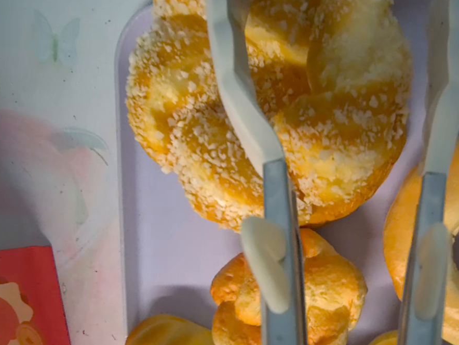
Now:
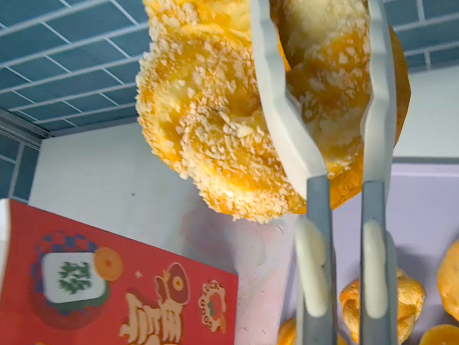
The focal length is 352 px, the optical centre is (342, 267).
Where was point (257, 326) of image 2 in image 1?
[101, 327]
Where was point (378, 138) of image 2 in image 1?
moved
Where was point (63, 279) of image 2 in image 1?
out of view
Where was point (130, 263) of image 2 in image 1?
out of view
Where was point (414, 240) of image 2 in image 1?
hidden
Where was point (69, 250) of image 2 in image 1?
out of view
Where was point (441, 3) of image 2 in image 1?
out of view
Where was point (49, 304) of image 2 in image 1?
out of view
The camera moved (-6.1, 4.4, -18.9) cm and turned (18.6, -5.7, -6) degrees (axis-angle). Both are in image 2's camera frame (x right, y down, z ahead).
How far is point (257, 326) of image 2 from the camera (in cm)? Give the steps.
Same point in image 1: (101, 327)
Lens distortion: small
With the camera's turn undone = (101, 327) rotated by (-18.6, 5.7, 6) degrees = (118, 421)
Disparity in x = 118 − 257 = -139 px
Pixels from centre = 118 − 342 = -224 px
Depth = (focal length × move right − pixels from centre × move ahead) ÷ disparity = (352 × (-6.1) − (-224) × (-18.9)) ÷ (-139) = (-2147.2 − 4233.6) ÷ (-139) = -6380.8 ÷ (-139) = 45.9 cm
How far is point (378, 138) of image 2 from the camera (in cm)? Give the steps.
Same point in image 1: it moved, so can't triangulate
Depth ≈ 11.3 cm
